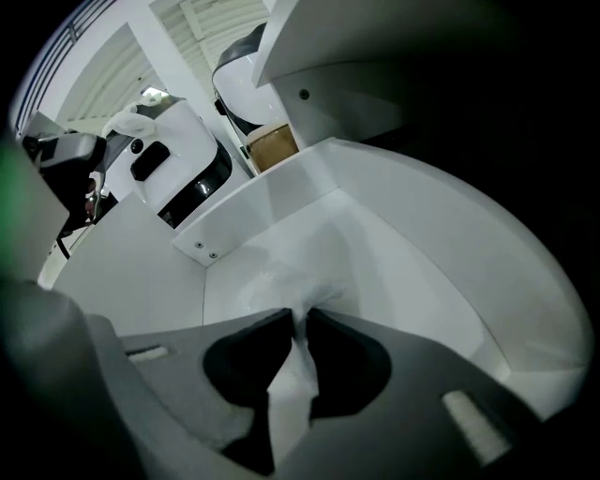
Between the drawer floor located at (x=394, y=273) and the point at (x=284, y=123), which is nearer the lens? drawer floor located at (x=394, y=273)
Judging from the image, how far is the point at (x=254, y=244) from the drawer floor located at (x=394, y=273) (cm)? 20.1
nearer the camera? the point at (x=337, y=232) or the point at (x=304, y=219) point at (x=337, y=232)
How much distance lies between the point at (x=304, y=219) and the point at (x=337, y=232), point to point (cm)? 6.2
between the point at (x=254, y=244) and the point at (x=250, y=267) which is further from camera point at (x=254, y=244)
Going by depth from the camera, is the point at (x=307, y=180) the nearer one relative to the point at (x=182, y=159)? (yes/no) Yes.
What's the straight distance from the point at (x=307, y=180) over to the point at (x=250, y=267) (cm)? 15.7
